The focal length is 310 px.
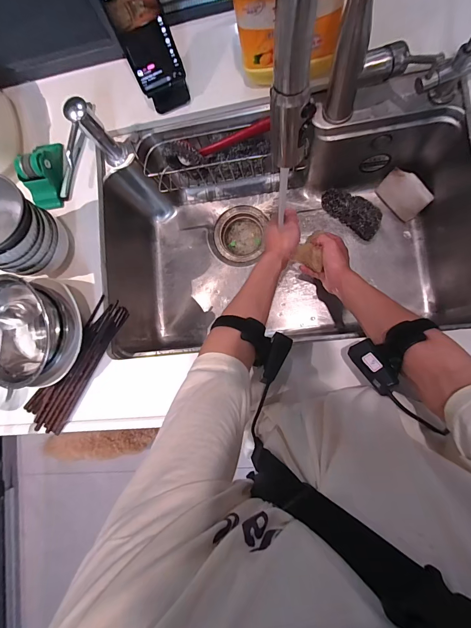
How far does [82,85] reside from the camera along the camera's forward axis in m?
0.617

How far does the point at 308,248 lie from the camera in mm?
594

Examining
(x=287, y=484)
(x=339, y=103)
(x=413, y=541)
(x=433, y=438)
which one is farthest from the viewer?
(x=339, y=103)

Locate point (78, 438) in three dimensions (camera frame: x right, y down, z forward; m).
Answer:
(-0.581, 0.461, 1.162)

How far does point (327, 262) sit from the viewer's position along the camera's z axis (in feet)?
1.844

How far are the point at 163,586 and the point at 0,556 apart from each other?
1.829m

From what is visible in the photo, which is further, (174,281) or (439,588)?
(174,281)

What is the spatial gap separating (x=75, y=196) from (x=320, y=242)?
46.7 cm

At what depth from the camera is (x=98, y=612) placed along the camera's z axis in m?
0.155

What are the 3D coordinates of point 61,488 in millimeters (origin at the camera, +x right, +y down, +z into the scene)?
(-885, 887, 1598)

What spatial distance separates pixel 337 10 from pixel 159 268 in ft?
1.846

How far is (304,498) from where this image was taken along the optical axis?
280mm

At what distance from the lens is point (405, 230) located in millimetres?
689

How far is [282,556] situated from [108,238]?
0.570m

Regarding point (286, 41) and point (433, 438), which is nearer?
point (286, 41)

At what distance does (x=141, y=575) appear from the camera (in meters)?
0.173

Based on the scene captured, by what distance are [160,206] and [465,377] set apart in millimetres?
699

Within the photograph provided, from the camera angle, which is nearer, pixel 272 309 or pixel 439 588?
pixel 439 588

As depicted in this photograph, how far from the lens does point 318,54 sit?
0.472 metres

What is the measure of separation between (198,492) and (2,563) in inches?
71.45

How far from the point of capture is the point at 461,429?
11.50 inches

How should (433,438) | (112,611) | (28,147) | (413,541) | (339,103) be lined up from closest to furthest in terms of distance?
(112,611), (413,541), (433,438), (339,103), (28,147)

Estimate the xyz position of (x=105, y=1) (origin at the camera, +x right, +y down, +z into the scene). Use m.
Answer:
(-0.179, -0.429, 0.432)
